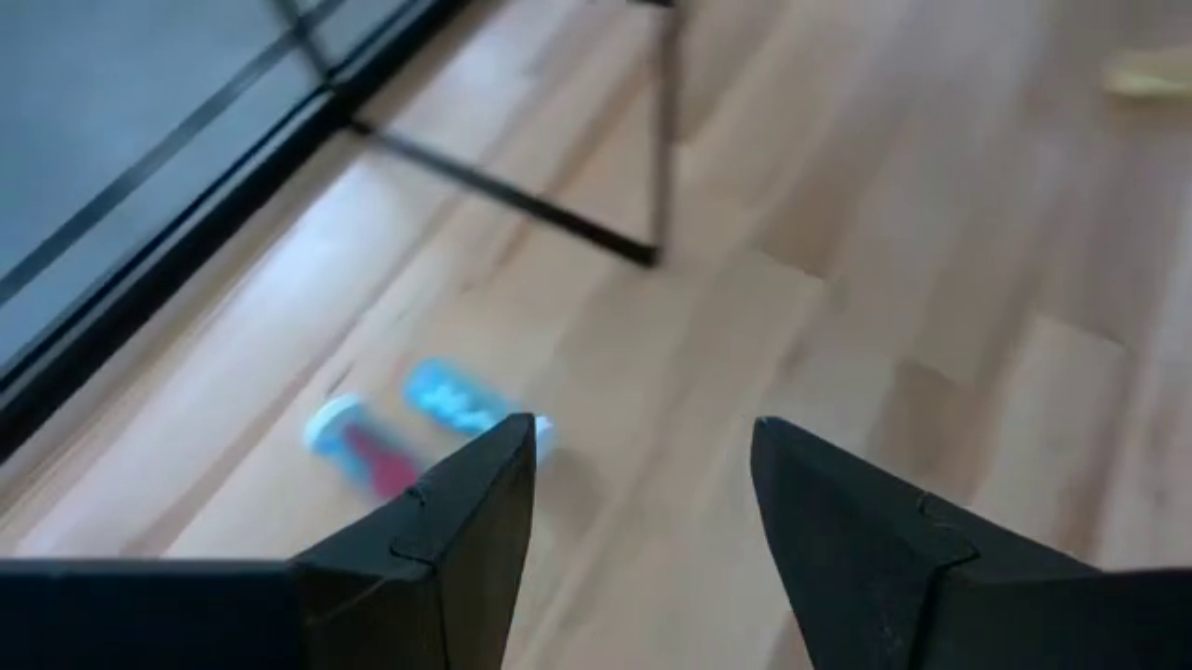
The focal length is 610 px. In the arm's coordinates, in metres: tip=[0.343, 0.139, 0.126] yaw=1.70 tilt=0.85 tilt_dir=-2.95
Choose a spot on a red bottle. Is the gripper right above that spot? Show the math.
Red bottle: at (354, 447)
Where the gripper would land: (655, 558)
Offset right in the image: about -0.121 m
Offset up in the image: about 0.044 m
Image right, in the arm's axes = (cos(yaw), sin(yaw)) = (cos(1.70), sin(1.70)) = (-0.129, 0.992)
Image up, in the arm's axes = (-sin(yaw), cos(yaw)) = (-0.992, -0.129)
Move = offset right * image right + offset up * image up = -0.121 * (-0.129, 0.992) + 0.044 * (-0.992, -0.129) = (-0.028, -0.126) m
Target = tip + move = (0.343, 0.139) + (-0.028, -0.126) = (0.315, 0.013) m
Length of the move = sqrt((-0.028)^2 + (-0.126)^2) = 0.129 m
Lined up (within 0.02 m)? 0.129 >= 0.02, so no
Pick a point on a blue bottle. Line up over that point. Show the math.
Blue bottle: at (457, 395)
Where the gripper would land: (655, 558)
Offset right in the image: about -0.079 m
Offset up in the image: about 0.064 m
Image right, in the arm's axes = (cos(yaw), sin(yaw)) = (cos(1.70), sin(1.70)) = (-0.129, 0.992)
Image up, in the arm's axes = (-sin(yaw), cos(yaw)) = (-0.992, -0.129)
Move = offset right * image right + offset up * image up = -0.079 * (-0.129, 0.992) + 0.064 * (-0.992, -0.129) = (-0.053, -0.087) m
Target = tip + move = (0.343, 0.139) + (-0.053, -0.087) = (0.290, 0.052) m
Length of the move = sqrt((-0.053)^2 + (-0.087)^2) = 0.102 m
Already lined up (within 0.02 m)? 0.102 >= 0.02, so no
